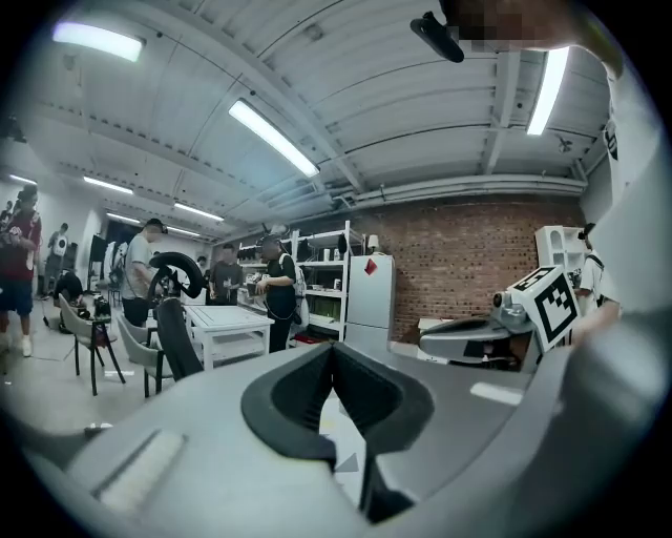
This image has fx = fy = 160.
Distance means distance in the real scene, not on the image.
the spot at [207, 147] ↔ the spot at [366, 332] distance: 3.40m
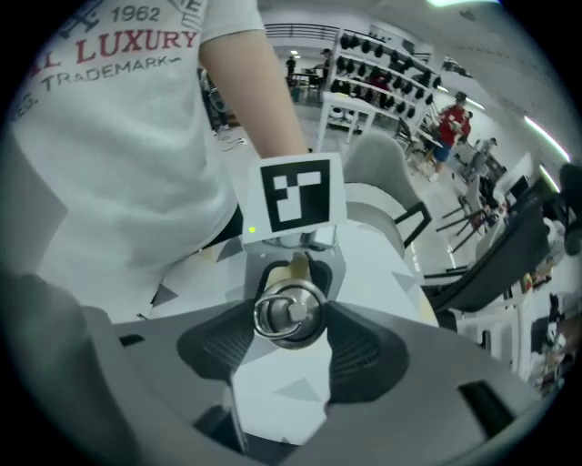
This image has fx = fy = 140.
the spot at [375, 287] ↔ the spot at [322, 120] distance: 1.71m
